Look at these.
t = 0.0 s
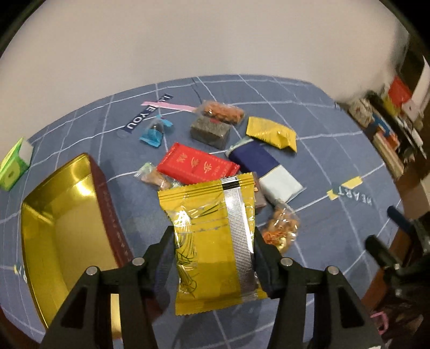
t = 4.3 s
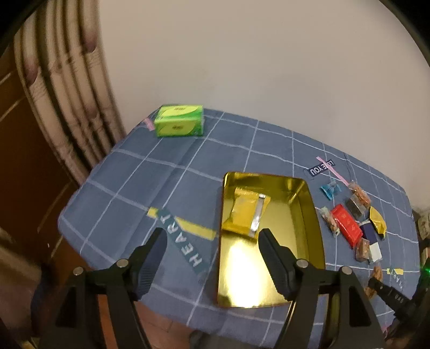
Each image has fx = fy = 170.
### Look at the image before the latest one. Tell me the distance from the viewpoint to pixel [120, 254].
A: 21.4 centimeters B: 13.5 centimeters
B

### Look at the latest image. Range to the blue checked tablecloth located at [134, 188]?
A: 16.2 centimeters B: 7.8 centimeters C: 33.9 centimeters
C

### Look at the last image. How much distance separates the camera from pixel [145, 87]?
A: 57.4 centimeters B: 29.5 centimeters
A

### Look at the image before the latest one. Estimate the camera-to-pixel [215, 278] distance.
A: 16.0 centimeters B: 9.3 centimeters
B

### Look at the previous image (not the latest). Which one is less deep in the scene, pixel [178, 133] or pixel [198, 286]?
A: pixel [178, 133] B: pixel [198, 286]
B

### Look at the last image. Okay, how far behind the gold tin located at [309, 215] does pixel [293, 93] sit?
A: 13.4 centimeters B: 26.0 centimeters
A

